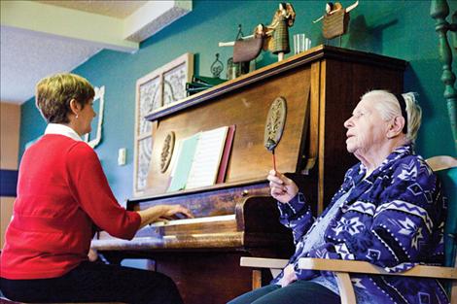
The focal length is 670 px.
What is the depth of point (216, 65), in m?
3.965
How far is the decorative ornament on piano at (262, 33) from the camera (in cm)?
318.0
